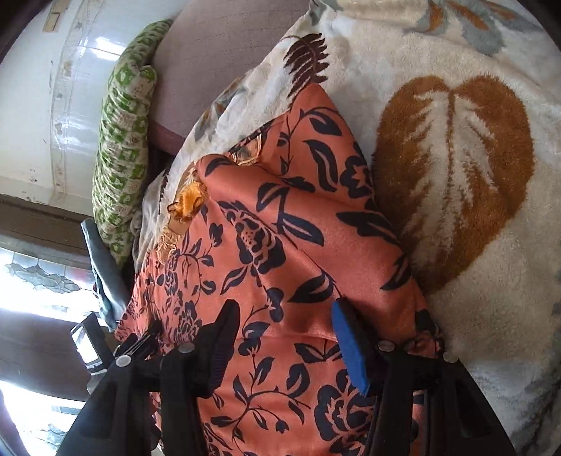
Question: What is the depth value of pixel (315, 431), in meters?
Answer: 0.092 m

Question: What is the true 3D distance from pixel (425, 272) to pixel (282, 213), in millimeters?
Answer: 79 mm

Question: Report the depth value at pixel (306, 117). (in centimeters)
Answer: 14.5 cm

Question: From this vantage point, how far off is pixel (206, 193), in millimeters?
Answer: 263 mm

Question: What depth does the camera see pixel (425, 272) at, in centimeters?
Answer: 9.4 cm

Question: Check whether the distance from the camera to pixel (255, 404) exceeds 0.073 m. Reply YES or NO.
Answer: YES

